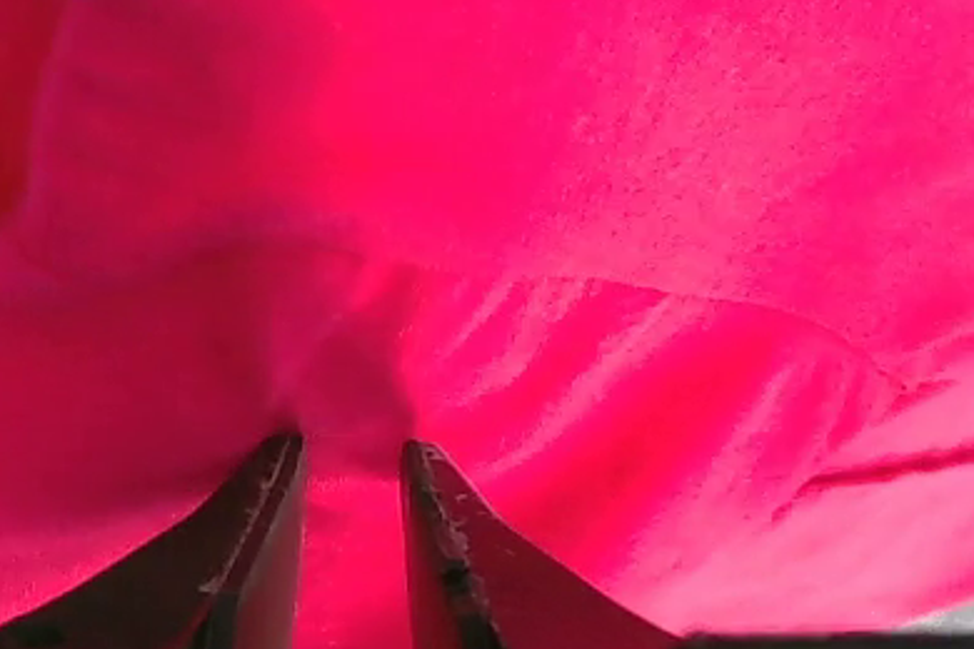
end effector tip to the magenta cloth located at <553, 108> distance: 6.1 cm
